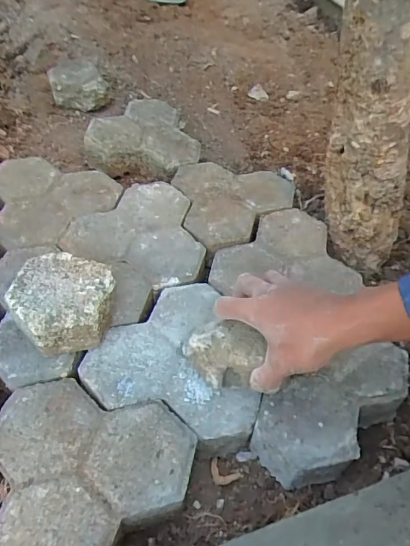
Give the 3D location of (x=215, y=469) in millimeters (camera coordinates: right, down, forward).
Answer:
(11, 205, 448)

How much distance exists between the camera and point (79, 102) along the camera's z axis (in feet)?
2.847

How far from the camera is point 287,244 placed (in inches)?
23.15

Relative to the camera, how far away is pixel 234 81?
1.042m

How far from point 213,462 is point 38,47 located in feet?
3.508

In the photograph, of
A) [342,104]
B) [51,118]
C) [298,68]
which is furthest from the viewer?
[298,68]

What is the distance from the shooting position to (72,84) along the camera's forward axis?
84.9cm

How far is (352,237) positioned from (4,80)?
0.838 metres

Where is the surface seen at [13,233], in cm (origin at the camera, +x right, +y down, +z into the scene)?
(-26.2, -5.5, 58.1)

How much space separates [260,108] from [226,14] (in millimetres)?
581

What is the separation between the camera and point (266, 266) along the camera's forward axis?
56.5 cm

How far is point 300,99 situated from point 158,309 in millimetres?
731

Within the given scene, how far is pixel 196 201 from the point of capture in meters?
0.643

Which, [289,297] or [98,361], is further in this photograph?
[98,361]

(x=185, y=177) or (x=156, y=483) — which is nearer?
(x=156, y=483)

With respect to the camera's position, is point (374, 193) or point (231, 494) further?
point (374, 193)

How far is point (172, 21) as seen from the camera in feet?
4.152

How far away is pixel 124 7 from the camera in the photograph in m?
1.256

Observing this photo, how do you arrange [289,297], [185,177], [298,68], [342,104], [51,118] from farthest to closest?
[298,68]
[51,118]
[185,177]
[342,104]
[289,297]

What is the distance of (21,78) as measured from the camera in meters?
0.978

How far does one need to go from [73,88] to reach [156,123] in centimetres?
22.0

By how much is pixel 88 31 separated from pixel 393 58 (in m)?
0.960

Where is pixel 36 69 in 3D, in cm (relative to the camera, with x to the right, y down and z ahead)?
(-40.1, -48.7, 100.1)
